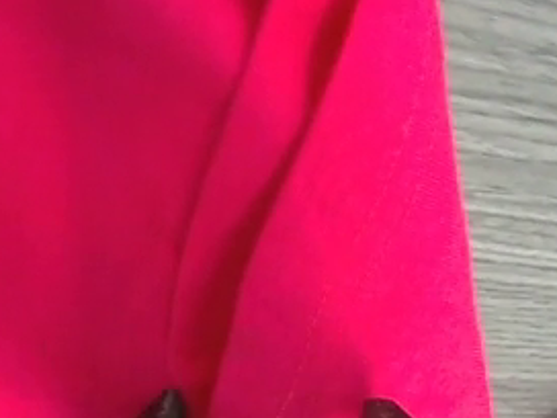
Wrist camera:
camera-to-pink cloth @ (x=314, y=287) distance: 14 centimetres
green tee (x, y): Not found
